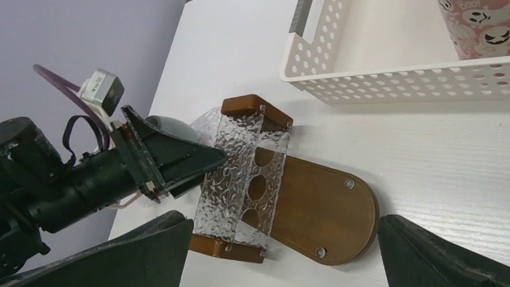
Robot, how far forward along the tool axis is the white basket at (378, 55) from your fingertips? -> 29.8 cm
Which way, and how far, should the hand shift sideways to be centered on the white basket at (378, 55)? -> Right by 11.1 cm
